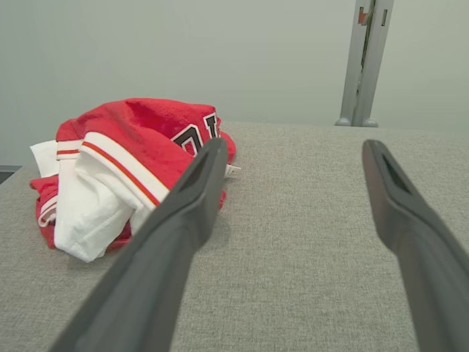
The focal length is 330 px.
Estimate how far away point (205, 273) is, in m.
0.241
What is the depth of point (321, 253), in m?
0.261
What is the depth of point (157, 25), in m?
0.687
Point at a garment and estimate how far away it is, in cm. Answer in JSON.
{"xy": [127, 147], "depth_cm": 24.5}
